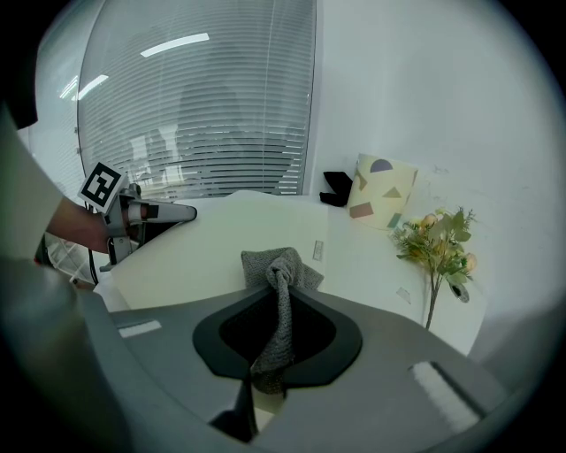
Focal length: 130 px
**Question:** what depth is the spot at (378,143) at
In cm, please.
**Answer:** About 42.3 cm from the camera.

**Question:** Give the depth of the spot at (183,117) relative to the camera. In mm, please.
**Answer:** Depth: 320 mm.

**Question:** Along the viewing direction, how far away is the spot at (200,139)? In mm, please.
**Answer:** Depth: 378 mm.

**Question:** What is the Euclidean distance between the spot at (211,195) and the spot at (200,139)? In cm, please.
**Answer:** Roughly 21.4 cm.

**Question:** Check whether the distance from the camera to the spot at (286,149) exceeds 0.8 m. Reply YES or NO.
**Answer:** NO

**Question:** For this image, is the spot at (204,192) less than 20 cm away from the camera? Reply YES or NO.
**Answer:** NO

